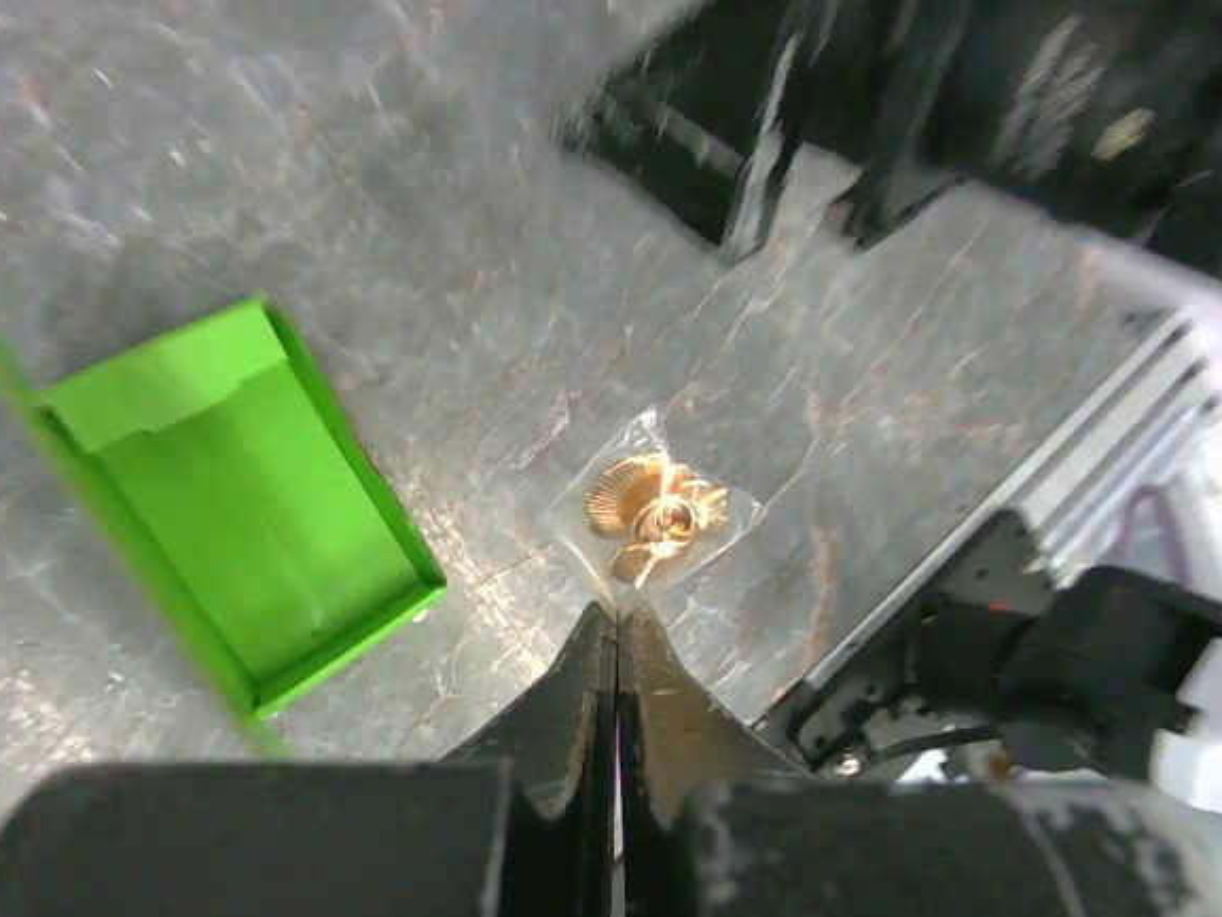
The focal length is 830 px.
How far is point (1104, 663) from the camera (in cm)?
33.5
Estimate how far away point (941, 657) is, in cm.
42.2
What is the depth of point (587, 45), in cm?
36.9
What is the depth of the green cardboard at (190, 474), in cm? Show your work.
Actual size ≈ 9.0 cm
Edges: (109, 535), (322, 378)
Size in the image = √((322 − 109)² + (535 − 378)²) = 265 px
Depth = focal length × actual size / size in the image = 830 × 9.0 / 265 = 28.2 cm
